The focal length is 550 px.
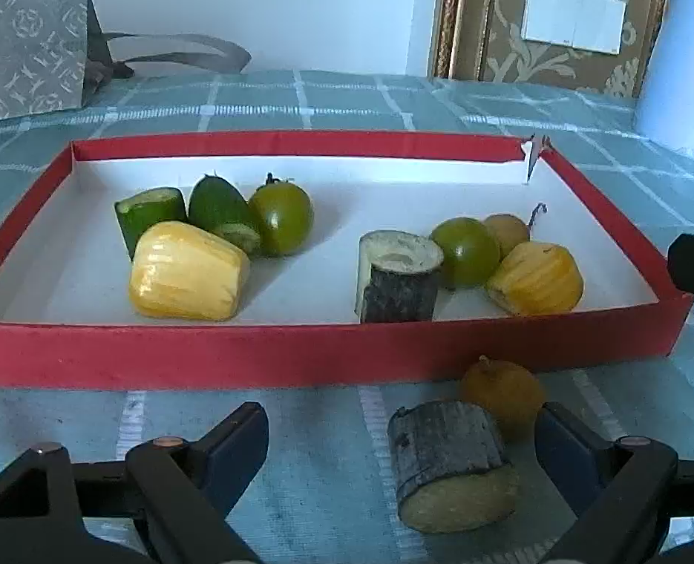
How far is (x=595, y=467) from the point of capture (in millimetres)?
95

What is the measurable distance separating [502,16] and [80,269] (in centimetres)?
67.0

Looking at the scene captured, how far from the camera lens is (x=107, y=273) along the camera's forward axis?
0.257m

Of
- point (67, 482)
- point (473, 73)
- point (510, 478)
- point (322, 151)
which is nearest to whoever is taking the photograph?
point (67, 482)

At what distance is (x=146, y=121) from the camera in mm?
451

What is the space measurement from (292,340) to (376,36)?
70.5 cm

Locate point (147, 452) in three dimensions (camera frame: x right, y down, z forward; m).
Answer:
(-0.037, 0.031, 0.093)

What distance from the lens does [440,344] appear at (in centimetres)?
19.6

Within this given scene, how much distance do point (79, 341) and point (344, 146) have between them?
0.223m

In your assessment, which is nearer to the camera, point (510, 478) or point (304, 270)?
point (510, 478)

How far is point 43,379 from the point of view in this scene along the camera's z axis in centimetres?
18.8

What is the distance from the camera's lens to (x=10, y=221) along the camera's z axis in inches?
9.32

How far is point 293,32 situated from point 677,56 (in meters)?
0.521

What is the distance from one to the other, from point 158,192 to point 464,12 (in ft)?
1.927

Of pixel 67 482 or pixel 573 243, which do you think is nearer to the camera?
pixel 67 482

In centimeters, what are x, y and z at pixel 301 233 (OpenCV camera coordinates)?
(-2.2, -2.4, 26.9)

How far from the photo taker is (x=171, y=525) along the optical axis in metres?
0.072

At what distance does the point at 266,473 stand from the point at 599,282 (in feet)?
0.661

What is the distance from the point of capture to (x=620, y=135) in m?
0.530

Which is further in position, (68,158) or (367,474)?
(68,158)

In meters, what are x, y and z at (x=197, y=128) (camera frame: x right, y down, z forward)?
(-0.126, -0.127, 0.441)

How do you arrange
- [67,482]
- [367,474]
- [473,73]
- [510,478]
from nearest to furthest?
1. [67,482]
2. [510,478]
3. [367,474]
4. [473,73]

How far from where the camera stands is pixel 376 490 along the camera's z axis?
0.170 metres
